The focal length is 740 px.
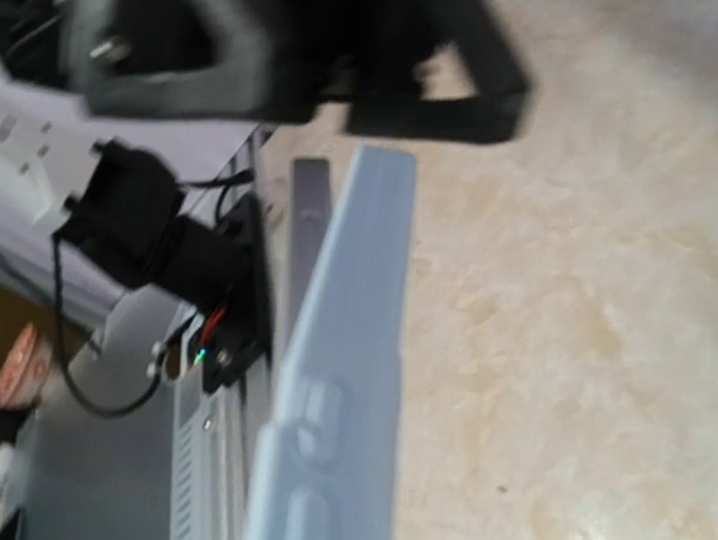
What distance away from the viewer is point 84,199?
1.588ft

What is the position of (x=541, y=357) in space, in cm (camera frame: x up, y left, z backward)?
(-3.7, -7.6, -30.5)

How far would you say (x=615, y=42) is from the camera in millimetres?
359

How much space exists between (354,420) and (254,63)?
79 millimetres

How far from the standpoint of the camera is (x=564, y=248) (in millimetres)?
324

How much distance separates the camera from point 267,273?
21.71 inches

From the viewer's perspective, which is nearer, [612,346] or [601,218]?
[612,346]

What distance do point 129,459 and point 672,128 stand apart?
0.482m

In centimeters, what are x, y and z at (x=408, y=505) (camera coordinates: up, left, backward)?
(-10.5, -2.2, -32.4)

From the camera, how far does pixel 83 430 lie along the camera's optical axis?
716 mm

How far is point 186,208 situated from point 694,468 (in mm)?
632

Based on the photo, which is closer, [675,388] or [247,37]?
[247,37]

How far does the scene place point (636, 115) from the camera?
32.5cm

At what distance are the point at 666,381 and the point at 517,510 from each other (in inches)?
2.97

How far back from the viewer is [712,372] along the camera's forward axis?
23.9 centimetres

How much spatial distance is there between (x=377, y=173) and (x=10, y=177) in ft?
1.374

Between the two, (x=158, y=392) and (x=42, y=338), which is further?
(x=42, y=338)

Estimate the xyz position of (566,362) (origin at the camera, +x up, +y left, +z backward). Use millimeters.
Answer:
(-37, -84, -293)

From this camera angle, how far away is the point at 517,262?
1.131 feet

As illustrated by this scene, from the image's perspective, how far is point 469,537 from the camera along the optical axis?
28.8 centimetres

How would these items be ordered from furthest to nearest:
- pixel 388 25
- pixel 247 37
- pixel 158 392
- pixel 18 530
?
pixel 18 530 → pixel 158 392 → pixel 388 25 → pixel 247 37

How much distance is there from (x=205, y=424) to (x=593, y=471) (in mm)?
317

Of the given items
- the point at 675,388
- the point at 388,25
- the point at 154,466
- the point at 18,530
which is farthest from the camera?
the point at 18,530
